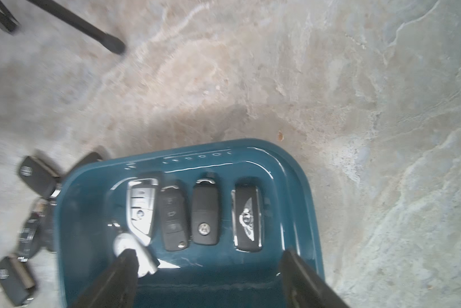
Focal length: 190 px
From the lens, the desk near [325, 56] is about 22.1 centimeters away.
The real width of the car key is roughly 3.2 centimeters.
